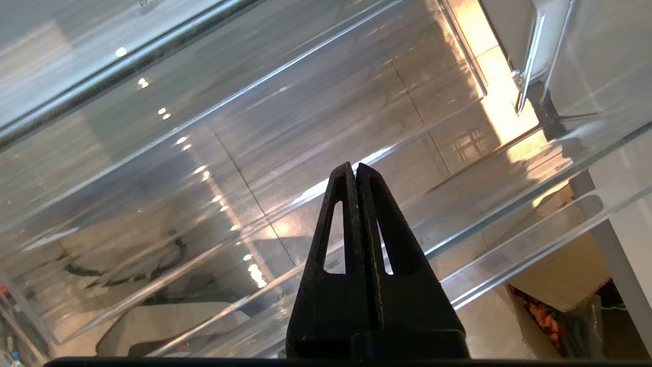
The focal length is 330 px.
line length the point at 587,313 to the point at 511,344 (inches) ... 11.9
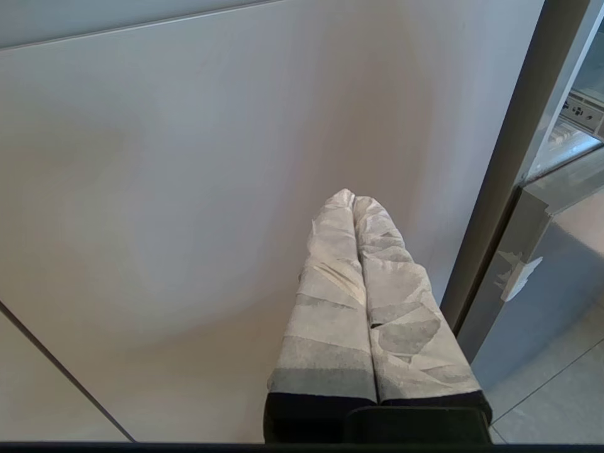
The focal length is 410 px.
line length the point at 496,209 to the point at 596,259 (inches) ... 15.4
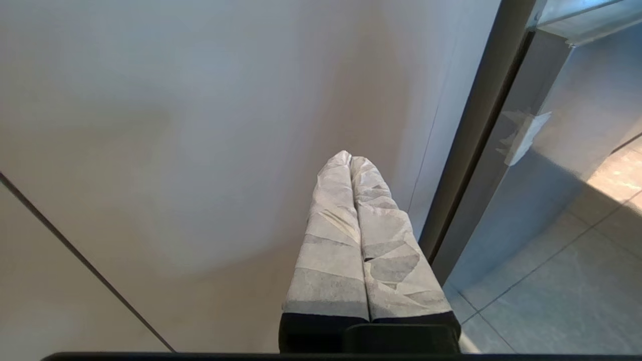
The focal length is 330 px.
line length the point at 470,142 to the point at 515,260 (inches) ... 28.8
